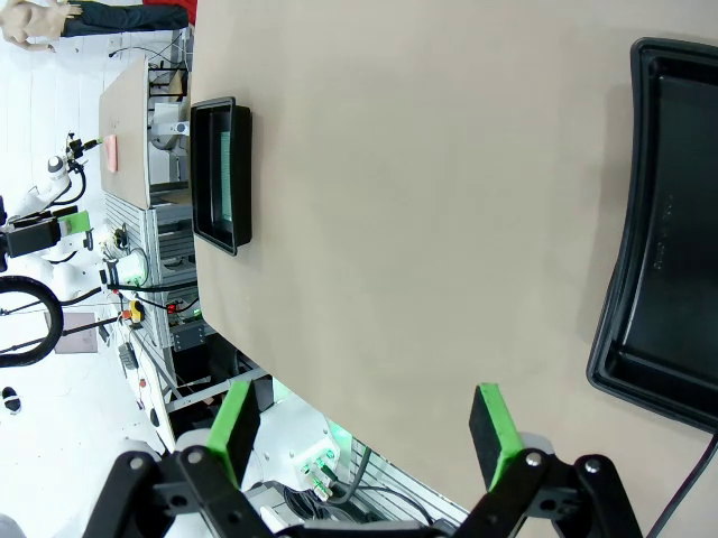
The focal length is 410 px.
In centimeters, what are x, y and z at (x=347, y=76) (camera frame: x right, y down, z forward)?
(-1.4, -17.2, 31.6)

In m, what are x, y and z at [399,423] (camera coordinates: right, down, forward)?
(0.034, 0.134, 0.357)

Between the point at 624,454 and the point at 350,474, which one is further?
the point at 350,474

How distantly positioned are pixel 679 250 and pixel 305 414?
61.7cm

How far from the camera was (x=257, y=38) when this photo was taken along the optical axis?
0.397 m

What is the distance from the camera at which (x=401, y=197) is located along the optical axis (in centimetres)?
30.3

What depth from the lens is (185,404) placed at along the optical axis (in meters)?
1.741

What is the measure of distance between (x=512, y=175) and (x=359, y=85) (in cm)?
15.3

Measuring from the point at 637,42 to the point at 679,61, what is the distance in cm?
2.4

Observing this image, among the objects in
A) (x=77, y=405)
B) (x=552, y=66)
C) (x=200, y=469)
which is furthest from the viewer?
(x=77, y=405)

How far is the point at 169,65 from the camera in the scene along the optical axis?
2.591 meters

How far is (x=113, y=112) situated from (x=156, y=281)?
0.920 metres

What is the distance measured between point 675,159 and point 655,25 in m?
0.077

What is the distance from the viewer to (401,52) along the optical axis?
0.893 ft

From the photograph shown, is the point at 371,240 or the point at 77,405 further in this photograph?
the point at 77,405

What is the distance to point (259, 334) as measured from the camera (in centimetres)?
51.3

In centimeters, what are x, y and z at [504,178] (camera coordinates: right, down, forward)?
(8.9, -6.3, 24.2)

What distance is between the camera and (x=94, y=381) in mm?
2679

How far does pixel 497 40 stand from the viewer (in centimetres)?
21.8

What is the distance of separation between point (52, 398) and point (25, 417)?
0.331 m

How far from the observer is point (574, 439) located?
0.774ft

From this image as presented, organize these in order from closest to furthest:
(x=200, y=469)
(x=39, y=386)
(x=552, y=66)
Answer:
(x=200, y=469)
(x=552, y=66)
(x=39, y=386)

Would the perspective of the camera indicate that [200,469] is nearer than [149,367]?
Yes
